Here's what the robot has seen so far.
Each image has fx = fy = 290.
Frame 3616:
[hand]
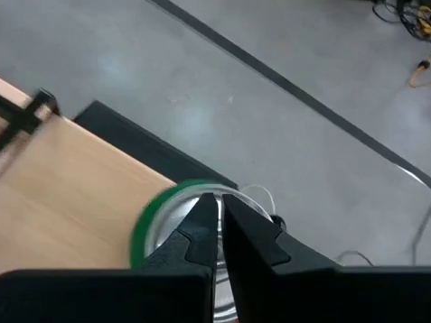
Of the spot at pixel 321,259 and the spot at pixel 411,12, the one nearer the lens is the spot at pixel 321,259.
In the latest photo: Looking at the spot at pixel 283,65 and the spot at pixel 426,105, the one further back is the spot at pixel 426,105.
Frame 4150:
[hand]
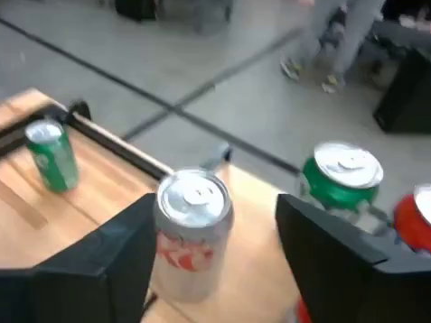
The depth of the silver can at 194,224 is 0.20 m.
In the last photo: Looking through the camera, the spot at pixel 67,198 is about 0.52 m away.
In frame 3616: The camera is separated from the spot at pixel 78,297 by 0.03 m.
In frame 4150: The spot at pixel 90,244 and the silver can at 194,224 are 0.14 m apart.
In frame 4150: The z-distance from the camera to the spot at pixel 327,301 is 0.08 m.
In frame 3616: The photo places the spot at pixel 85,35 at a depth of 1.35 m.
